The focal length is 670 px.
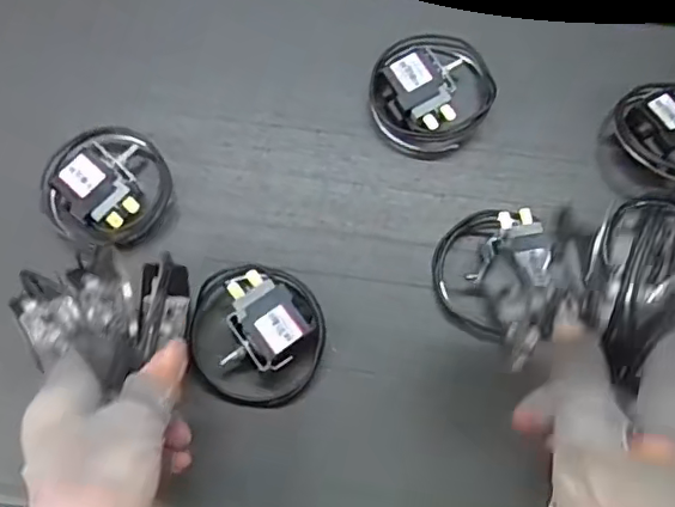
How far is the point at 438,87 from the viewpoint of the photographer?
45.9 centimetres

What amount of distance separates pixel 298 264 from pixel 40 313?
16.3 centimetres

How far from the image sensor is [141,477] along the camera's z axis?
316 millimetres

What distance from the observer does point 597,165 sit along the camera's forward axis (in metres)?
0.474

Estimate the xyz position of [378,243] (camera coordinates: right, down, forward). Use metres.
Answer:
(0.028, -0.007, 0.455)

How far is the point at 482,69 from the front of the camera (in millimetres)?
474

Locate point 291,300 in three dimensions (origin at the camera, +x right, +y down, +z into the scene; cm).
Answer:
(-2.8, 2.9, 41.1)

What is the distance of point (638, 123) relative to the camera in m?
0.453

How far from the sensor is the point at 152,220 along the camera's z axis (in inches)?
17.53

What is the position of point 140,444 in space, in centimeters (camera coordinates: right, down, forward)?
(-9.3, 9.0, 31.7)

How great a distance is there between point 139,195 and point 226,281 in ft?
0.295

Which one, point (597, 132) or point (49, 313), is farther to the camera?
point (597, 132)

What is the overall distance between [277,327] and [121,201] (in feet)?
0.435

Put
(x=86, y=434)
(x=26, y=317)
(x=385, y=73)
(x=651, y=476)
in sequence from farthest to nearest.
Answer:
(x=385, y=73), (x=26, y=317), (x=86, y=434), (x=651, y=476)

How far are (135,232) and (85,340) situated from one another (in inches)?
4.51

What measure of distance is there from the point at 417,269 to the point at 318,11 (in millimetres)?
206

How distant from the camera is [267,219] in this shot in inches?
18.04

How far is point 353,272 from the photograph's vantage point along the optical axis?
44.9 centimetres

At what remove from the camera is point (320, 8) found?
495 millimetres

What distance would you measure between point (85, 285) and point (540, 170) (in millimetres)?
308

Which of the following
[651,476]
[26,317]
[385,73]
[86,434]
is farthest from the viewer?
[385,73]

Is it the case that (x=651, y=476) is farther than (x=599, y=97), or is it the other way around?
(x=599, y=97)
